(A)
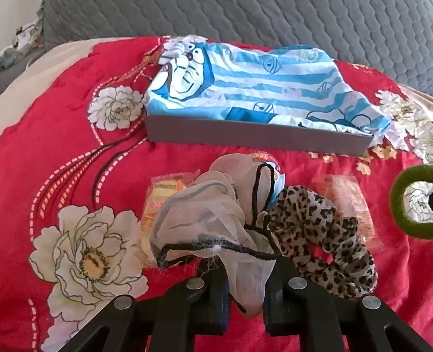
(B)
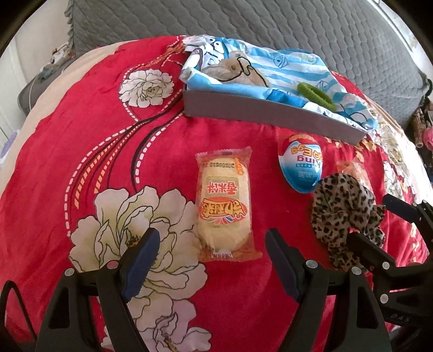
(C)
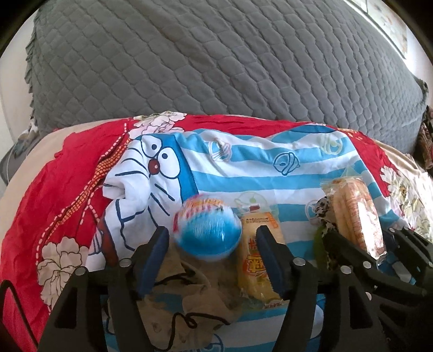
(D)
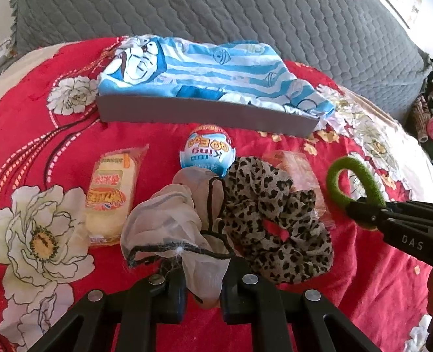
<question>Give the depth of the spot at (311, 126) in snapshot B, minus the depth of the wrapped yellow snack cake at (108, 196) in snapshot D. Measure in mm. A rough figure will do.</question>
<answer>56 millimetres.</answer>
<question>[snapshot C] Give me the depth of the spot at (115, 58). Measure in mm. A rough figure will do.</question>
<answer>261 millimetres.</answer>
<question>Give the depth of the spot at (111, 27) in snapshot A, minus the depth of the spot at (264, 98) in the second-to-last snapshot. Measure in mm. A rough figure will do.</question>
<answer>174 millimetres.</answer>
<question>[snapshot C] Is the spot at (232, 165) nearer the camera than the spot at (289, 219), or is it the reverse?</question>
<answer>The spot at (289, 219).</answer>
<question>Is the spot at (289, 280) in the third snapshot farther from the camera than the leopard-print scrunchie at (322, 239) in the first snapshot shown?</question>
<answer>No.</answer>
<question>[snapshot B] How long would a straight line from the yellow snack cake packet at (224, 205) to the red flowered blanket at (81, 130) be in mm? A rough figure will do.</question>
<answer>188 millimetres.</answer>
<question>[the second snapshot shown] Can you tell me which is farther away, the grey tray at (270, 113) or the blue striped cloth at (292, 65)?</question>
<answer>The blue striped cloth.</answer>
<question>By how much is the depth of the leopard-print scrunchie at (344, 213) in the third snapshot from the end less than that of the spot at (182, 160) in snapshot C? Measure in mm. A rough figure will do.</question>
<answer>71 millimetres.</answer>
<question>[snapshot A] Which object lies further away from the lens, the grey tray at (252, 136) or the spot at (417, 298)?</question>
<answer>The grey tray at (252, 136).</answer>
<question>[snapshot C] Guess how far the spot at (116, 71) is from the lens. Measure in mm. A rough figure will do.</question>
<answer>284 millimetres.</answer>
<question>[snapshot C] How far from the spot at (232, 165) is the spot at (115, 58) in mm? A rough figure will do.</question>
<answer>387 millimetres.</answer>
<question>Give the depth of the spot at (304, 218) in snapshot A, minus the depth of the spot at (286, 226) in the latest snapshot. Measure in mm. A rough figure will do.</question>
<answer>40 millimetres.</answer>
